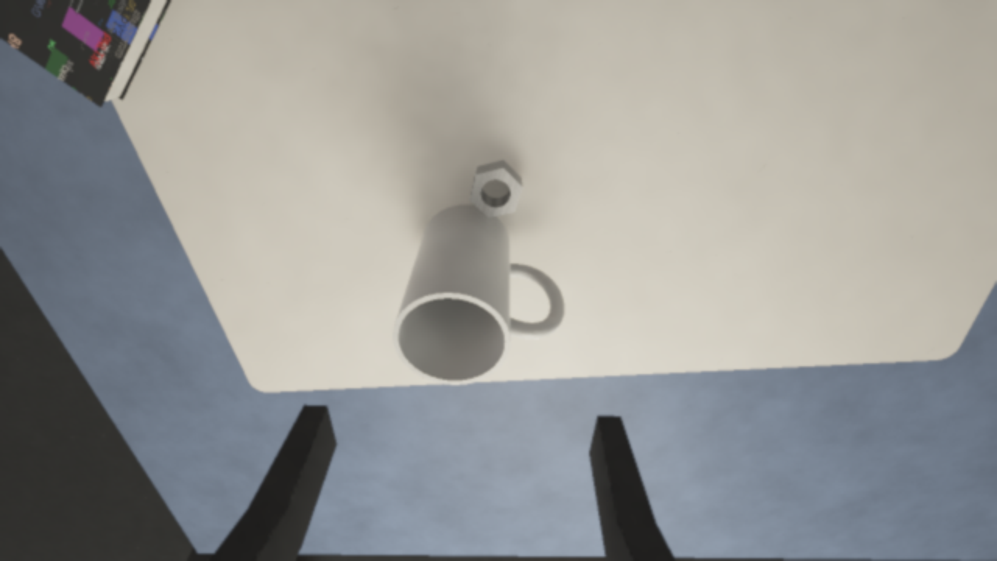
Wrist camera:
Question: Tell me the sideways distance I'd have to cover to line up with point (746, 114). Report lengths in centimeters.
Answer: right: 16.5 cm

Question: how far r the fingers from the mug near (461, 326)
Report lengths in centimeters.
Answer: about 21.4 cm

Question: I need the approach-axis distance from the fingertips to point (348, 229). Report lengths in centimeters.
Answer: about 24.1 cm

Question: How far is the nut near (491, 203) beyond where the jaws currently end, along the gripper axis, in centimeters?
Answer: about 23.1 cm

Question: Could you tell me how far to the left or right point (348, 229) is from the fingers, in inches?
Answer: left: 4.2 in

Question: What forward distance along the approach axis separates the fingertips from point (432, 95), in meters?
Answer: about 0.245 m

